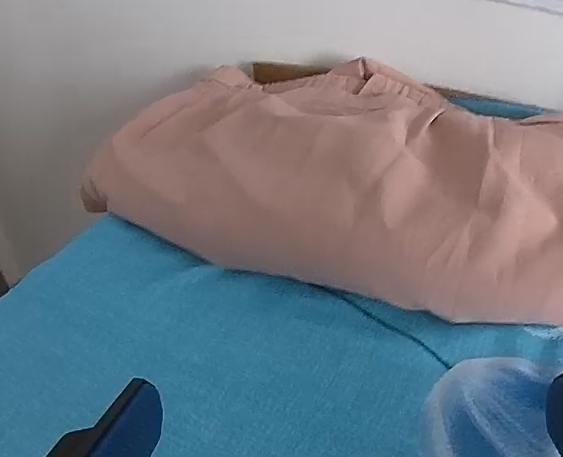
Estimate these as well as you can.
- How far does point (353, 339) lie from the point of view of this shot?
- 24.1 cm
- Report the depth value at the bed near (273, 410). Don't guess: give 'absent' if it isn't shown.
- 20.6 cm
